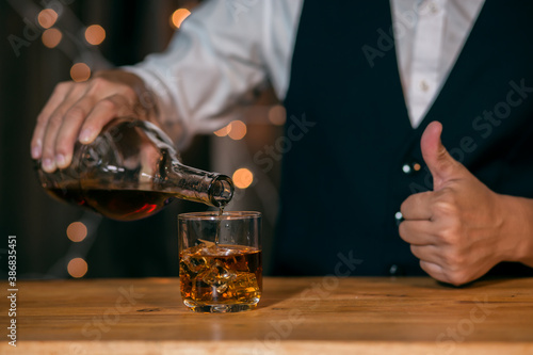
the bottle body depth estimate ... 97.7 cm
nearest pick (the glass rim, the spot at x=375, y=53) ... the glass rim
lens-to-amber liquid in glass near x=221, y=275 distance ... 86.7 cm
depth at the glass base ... 87.7 cm
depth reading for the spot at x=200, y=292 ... 87.4 cm
